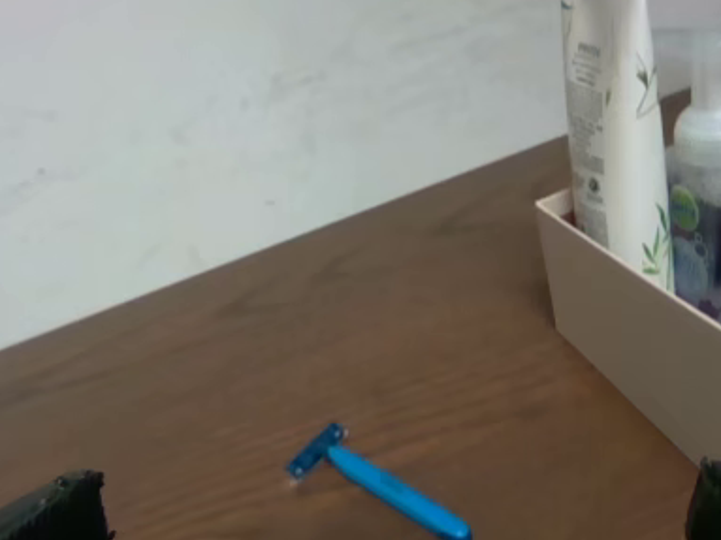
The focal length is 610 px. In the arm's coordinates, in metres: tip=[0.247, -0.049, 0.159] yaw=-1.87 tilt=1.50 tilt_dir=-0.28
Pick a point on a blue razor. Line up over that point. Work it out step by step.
Blue razor: pixel (428, 514)
Spot straight below the gripper: below the image
Offset right in the image ≈ -0.020 m
Offset up in the image ≈ 0.126 m
Image right, in the arm's axes = (cos(yaw), sin(yaw)) = (cos(-1.87), sin(-1.87)) = (-0.295, -0.956)
Image up, in the arm's axes = (-sin(yaw), cos(yaw)) = (0.956, -0.295)
Move = offset right · image right + offset up · image up = -0.020 · (-0.295, -0.956) + 0.126 · (0.956, -0.295) = (0.126, -0.018) m
Goal = tip + move = (0.247, -0.049) + (0.126, -0.018) = (0.373, -0.067) m
Length of the move = √(0.126² + (-0.018)²) = 0.127 m
Lined up already (within 0.02 m)? 0.127 ≥ 0.02, so no
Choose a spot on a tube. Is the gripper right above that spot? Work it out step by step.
Tube: pixel (616, 138)
Spot straight below the gripper: below the image
Offset right in the image ≈ 0.104 m
Offset up in the image ≈ 0.220 m
Image right, in the arm's axes = (cos(yaw), sin(yaw)) = (cos(-1.87), sin(-1.87)) = (-0.295, -0.956)
Image up, in the arm's axes = (-sin(yaw), cos(yaw)) = (0.956, -0.295)
Move = offset right · image right + offset up · image up = 0.104 · (-0.295, -0.956) + 0.220 · (0.956, -0.295) = (0.180, -0.164) m
Goal = tip + move = (0.247, -0.049) + (0.180, -0.164) = (0.427, -0.213) m
Length of the move = √(0.180² + (-0.164)²) = 0.244 m
Lined up (within 0.02 m)? 0.244 ≥ 0.02, so no
